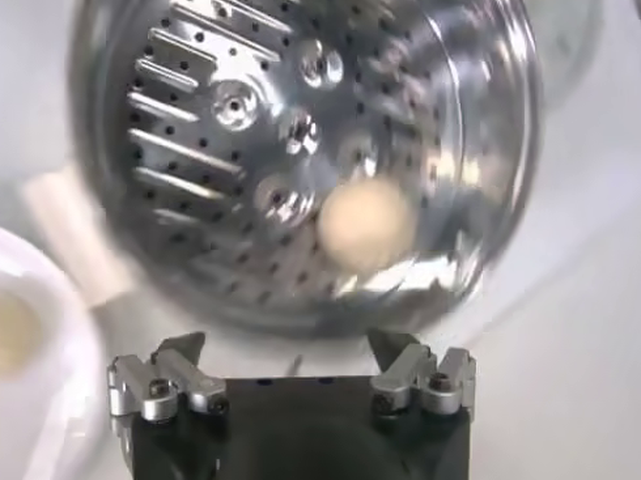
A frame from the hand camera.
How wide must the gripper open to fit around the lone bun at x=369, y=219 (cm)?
It measures about 7.2 cm.
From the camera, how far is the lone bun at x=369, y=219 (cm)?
Depth: 31.0 cm.
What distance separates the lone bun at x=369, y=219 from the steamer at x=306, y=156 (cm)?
It's about 7.0 cm.
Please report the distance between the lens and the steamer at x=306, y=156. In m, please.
Roughly 0.333 m.
